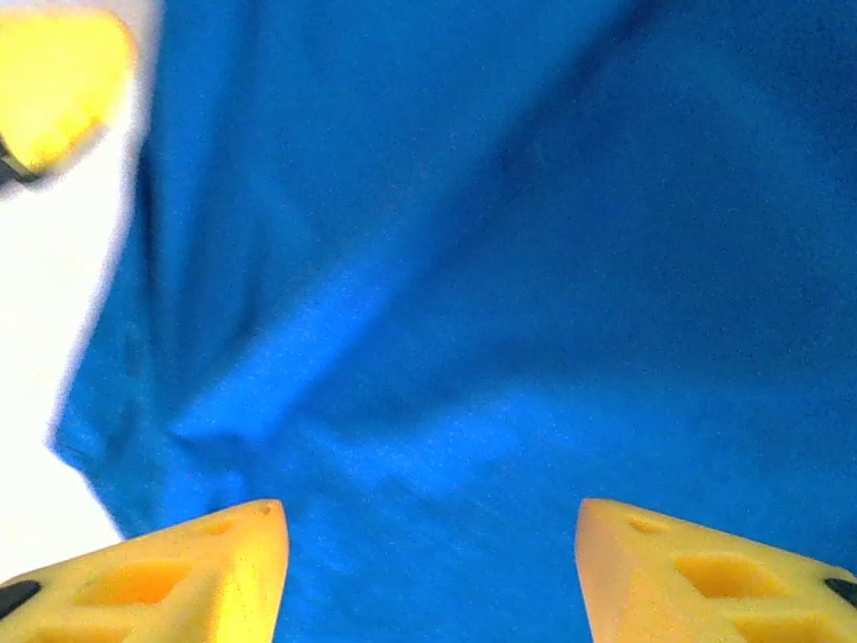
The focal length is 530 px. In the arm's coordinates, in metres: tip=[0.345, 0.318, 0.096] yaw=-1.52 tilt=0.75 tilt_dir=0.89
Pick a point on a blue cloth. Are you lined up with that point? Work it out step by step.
Blue cloth: at (474, 267)
Spot straight below the gripper: (572, 452)
Gap right in the image ≈ -0.030 m
Gap up in the image ≈ 0.057 m
Image right, in the arm's axes = (cos(yaw), sin(yaw)) = (cos(-1.52), sin(-1.52)) = (0.051, -0.999)
Image up, in the arm's axes = (-sin(yaw), cos(yaw)) = (0.999, 0.051)
Move = gap right * image right + gap up * image up = -0.030 * (0.051, -0.999) + 0.057 * (0.999, 0.051) = (0.055, 0.033) m
New position = tip + move = (0.345, 0.318) + (0.055, 0.033) = (0.400, 0.351) m
Distance to move = sqrt(0.055^2 + 0.033^2) = 0.064 m
Lined up (within 0.02 m)? 0.064 >= 0.02, so no
